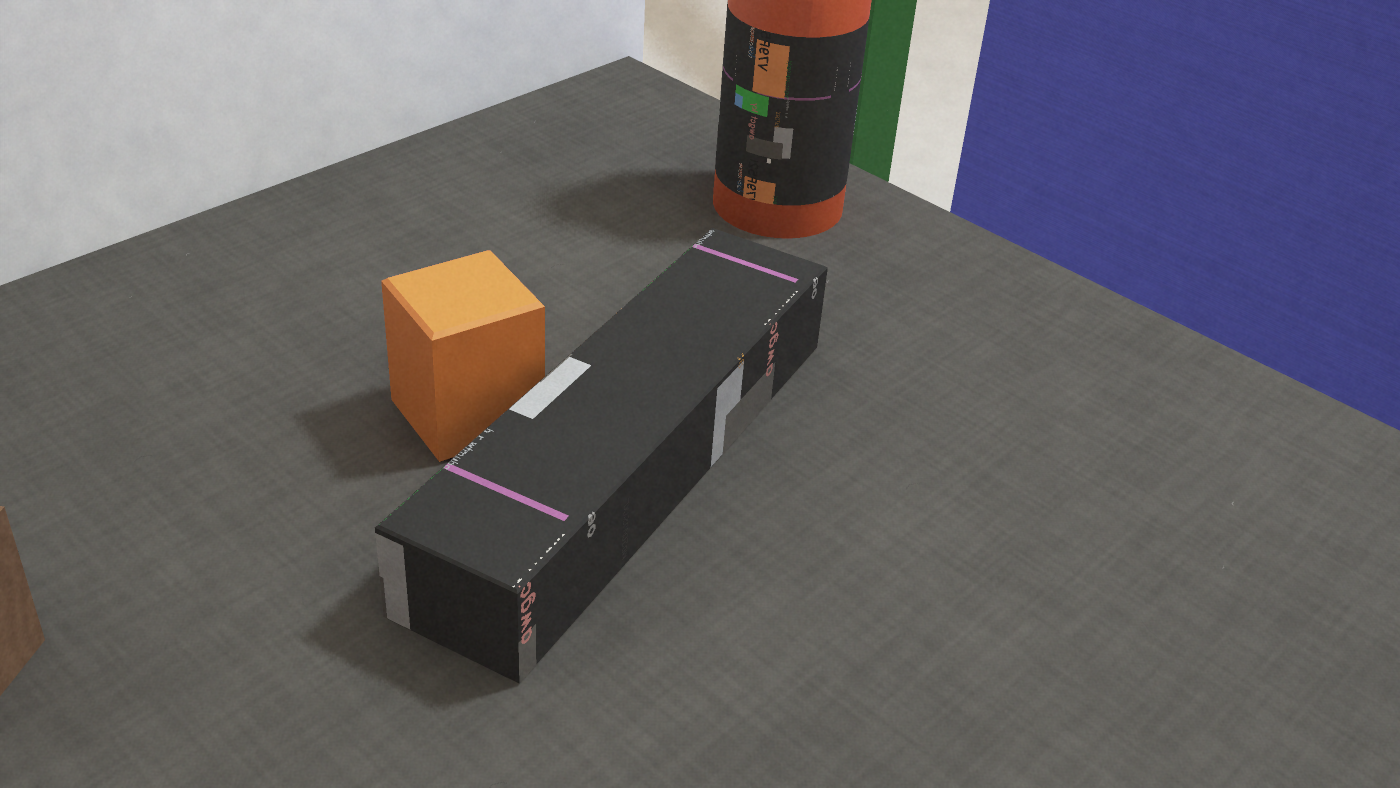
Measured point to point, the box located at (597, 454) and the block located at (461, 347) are 58 mm apart.
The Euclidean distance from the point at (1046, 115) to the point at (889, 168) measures 934 mm.
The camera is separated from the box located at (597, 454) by 413 mm.
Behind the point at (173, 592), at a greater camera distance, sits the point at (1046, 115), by 547 mm.
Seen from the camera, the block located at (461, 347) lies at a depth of 437 mm.
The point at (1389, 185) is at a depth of 816 mm.
